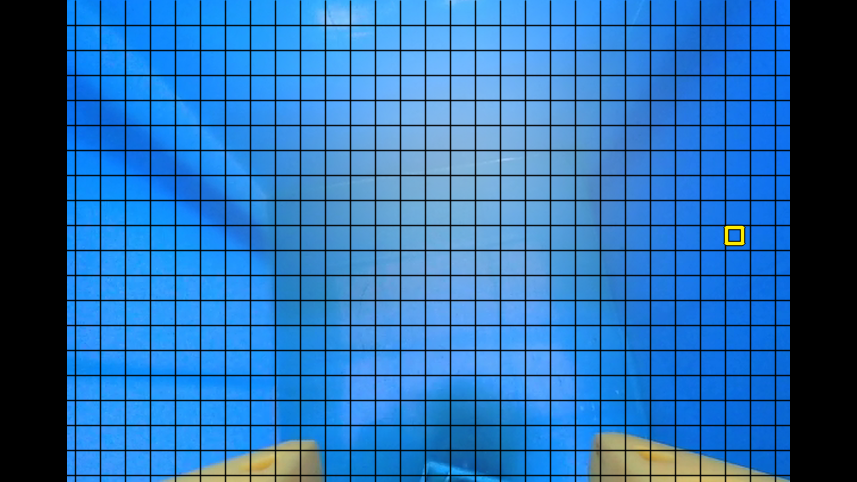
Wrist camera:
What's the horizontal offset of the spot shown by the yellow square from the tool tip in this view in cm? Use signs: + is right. 6.0
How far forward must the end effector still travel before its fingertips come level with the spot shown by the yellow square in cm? 2.3
